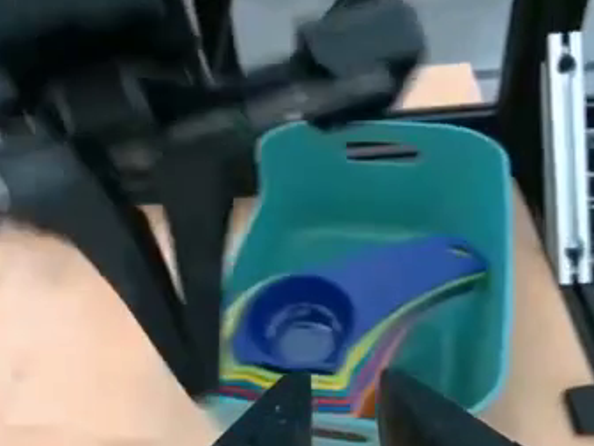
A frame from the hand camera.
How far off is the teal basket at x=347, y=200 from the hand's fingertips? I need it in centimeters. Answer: 27.1 cm
